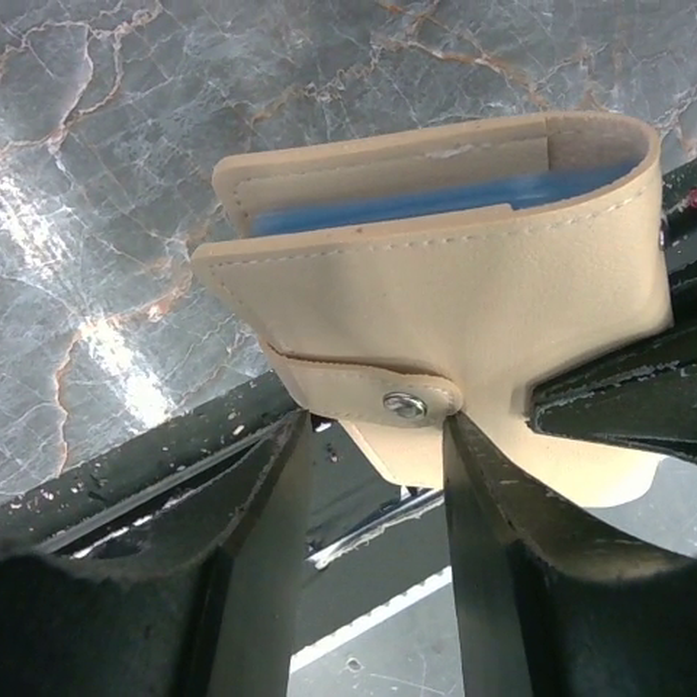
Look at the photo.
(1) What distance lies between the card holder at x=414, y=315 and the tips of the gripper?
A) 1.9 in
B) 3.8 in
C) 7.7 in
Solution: A)
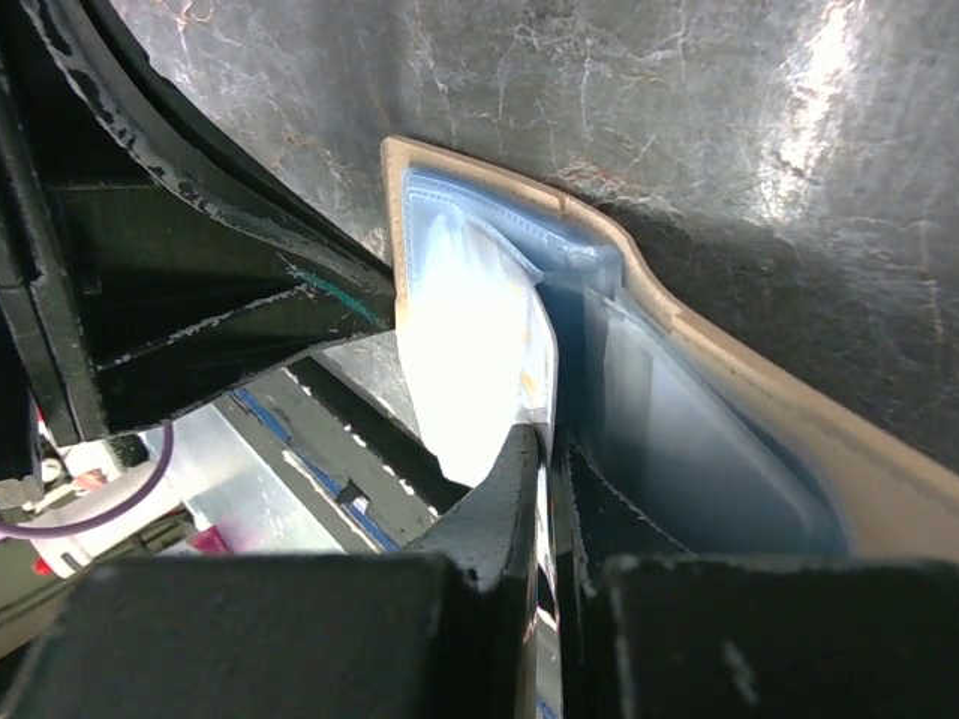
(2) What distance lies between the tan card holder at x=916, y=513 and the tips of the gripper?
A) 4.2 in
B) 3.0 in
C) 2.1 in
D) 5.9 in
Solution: B)
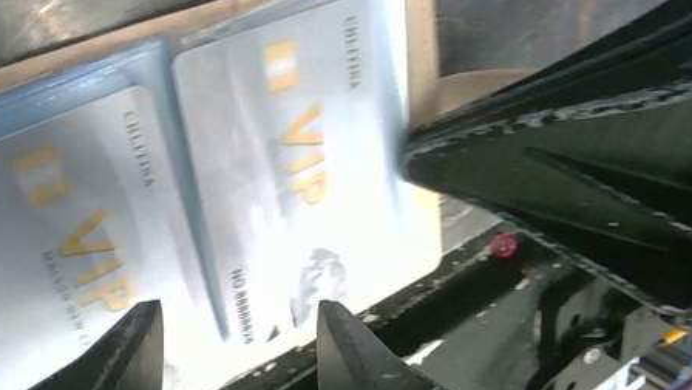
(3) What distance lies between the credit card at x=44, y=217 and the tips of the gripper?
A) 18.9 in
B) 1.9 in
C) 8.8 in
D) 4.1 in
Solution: B)
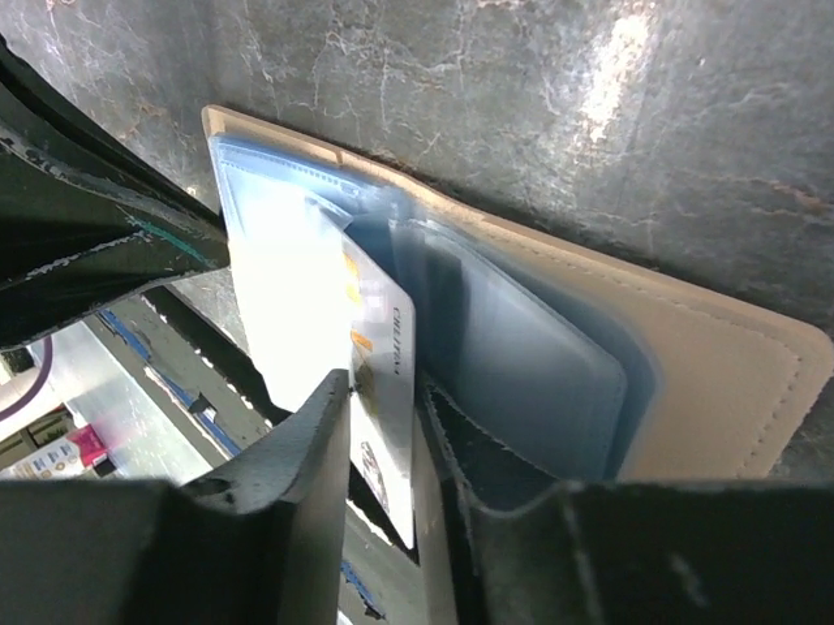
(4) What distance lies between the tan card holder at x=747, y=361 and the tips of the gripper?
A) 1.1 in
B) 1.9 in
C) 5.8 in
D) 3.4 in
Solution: D)
